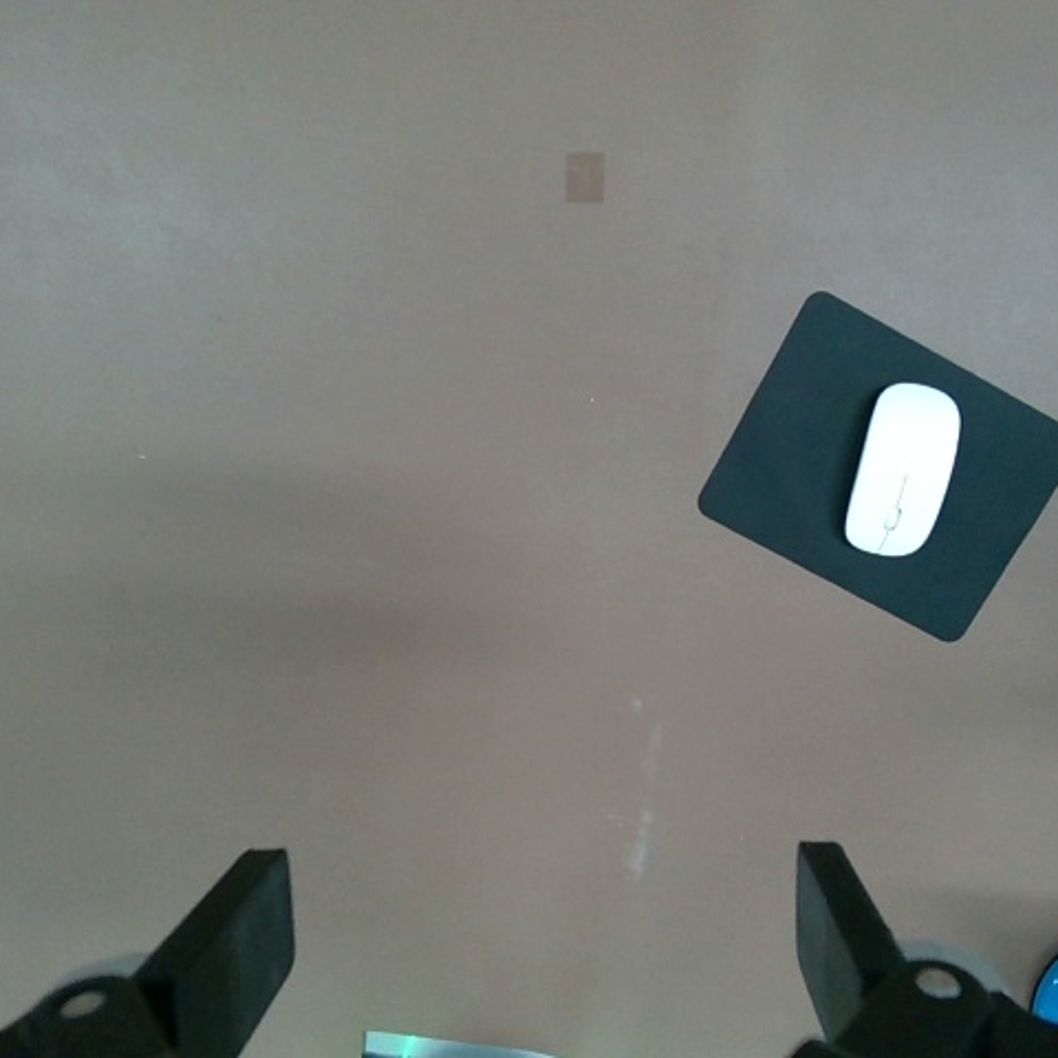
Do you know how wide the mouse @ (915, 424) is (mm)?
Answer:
Approx. 61 millimeters.
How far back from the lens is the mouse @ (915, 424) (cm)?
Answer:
Approx. 54.9 centimeters.
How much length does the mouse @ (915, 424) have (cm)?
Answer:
Approx. 11.4 centimeters.
